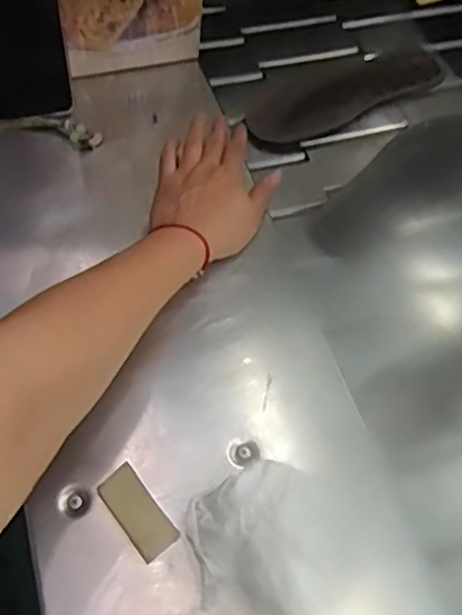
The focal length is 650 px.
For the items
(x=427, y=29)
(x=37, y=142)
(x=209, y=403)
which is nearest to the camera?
(x=209, y=403)

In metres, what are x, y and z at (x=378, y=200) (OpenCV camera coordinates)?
(0.146, -0.107, 0.647)

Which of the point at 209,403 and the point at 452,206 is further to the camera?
the point at 452,206

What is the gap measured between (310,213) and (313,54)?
256 mm

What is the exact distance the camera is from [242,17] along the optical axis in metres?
0.846

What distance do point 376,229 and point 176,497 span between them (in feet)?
1.087

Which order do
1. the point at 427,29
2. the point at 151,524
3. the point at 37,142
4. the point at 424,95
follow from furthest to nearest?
the point at 427,29 > the point at 424,95 > the point at 37,142 > the point at 151,524

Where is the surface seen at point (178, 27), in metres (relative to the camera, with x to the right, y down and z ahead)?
(-0.053, -0.284, 0.640)

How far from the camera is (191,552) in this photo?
0.439 m

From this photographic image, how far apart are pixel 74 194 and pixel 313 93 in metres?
0.320

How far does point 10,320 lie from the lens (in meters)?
0.356

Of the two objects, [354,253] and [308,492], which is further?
[354,253]

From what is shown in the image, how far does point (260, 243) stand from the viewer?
0.590 meters

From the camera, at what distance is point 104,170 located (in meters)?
0.595

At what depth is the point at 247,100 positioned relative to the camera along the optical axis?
71.9 cm

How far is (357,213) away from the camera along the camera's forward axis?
2.110ft

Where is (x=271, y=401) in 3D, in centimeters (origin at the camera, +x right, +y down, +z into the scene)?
(3.0, 7.0, 49.4)

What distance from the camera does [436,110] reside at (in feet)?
2.432

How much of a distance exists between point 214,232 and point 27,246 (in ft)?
0.575

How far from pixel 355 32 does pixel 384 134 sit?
18.4 centimetres

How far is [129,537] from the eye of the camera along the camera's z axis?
43.7 cm

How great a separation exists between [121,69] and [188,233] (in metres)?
0.265

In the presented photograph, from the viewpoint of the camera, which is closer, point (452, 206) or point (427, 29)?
point (452, 206)
